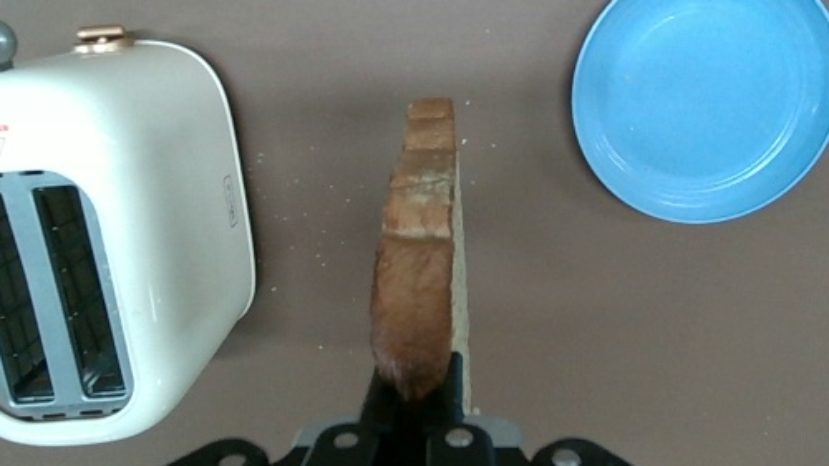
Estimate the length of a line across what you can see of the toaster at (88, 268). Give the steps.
Real size: about 26.0 cm
Edges: (88, 29), (88, 441)
Size in pixels = 441 - 29 = 412 px
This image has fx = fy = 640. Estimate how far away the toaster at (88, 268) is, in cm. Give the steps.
Distance from the camera = focal length * real size / size in pixels = 640 * 26.0 / 412 = 40.4 cm
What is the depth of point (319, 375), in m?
0.548
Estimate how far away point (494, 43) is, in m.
0.480
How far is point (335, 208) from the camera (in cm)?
51.1
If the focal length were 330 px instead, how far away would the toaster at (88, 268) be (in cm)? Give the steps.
Distance from the camera = focal length * real size / size in pixels = 330 * 26.0 / 412 = 20.8 cm
